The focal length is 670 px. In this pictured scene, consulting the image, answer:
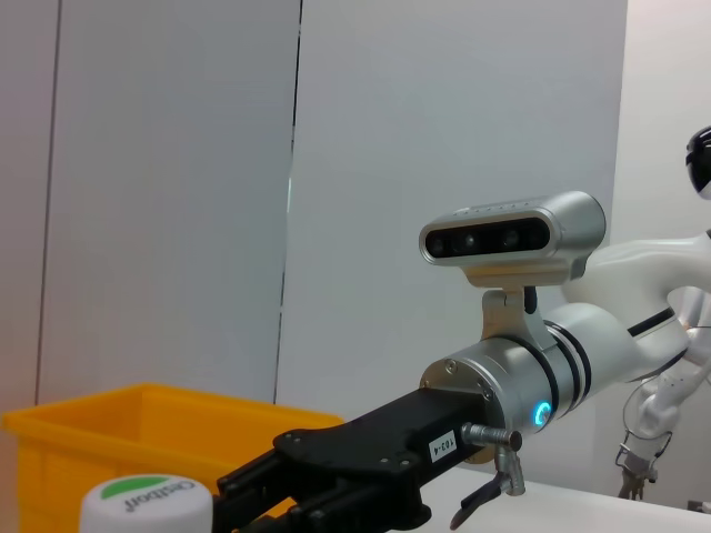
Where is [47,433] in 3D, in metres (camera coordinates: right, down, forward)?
(-0.187, 0.102, 0.426)

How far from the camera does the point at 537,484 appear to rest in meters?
0.750

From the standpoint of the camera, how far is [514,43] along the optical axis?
81.0 cm

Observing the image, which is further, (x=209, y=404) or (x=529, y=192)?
(x=529, y=192)

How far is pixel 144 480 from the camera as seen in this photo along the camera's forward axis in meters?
0.187

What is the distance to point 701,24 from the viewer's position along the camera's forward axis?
7.530ft

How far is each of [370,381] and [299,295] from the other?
145mm

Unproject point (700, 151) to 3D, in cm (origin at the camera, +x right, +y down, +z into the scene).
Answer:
(96.2, -32.4, 186.7)

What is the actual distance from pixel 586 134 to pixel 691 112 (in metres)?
1.817

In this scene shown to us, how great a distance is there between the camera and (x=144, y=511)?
0.173 meters

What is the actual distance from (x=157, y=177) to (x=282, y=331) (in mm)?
321

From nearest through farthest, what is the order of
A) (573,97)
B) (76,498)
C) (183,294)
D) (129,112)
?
1. (76,498)
2. (129,112)
3. (183,294)
4. (573,97)

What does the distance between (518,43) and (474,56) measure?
2.03 inches

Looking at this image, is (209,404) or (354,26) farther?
(354,26)

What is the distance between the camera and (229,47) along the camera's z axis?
743mm

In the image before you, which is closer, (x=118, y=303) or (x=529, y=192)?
(x=118, y=303)

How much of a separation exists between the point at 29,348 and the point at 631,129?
2299mm

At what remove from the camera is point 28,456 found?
17.29 inches

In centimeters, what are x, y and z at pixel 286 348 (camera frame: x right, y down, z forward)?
(-8.2, 10.4, 89.4)

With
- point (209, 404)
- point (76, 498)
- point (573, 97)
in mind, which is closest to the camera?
point (76, 498)

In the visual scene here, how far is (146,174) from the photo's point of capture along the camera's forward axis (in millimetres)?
626

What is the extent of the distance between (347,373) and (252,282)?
0.560ft

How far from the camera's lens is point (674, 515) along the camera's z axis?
0.685m
